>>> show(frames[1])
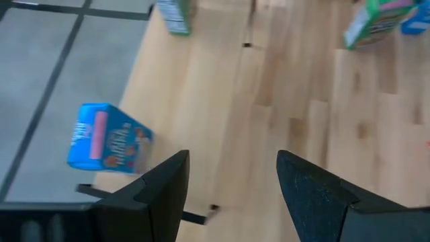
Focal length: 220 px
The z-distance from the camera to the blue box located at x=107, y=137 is 24.8 cm.
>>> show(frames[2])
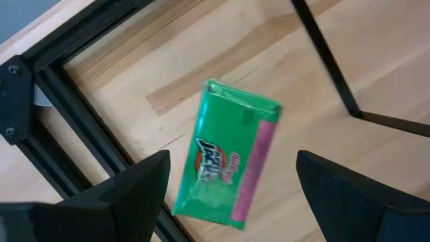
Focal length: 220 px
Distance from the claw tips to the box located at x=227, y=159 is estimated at 0.9 cm.
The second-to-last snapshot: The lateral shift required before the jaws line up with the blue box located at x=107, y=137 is 13.5 cm to the left.
